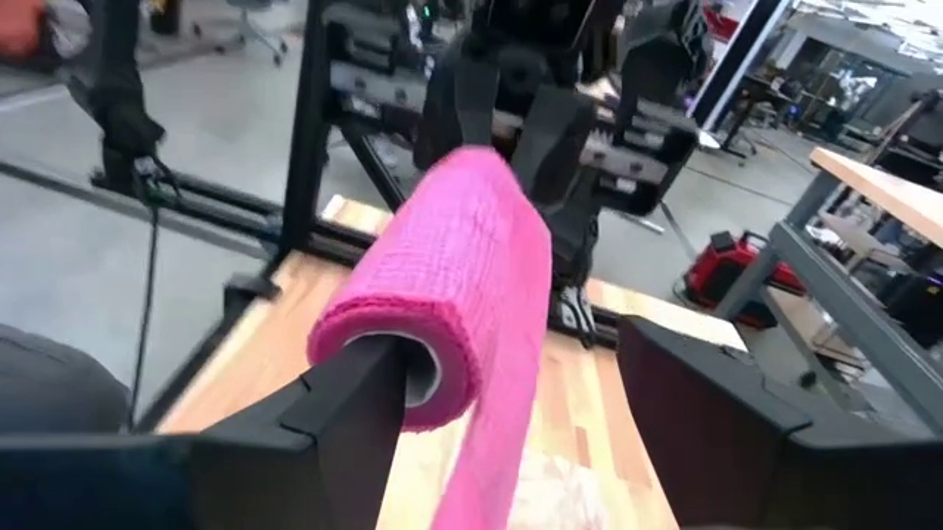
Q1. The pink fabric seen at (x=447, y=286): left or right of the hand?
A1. Left

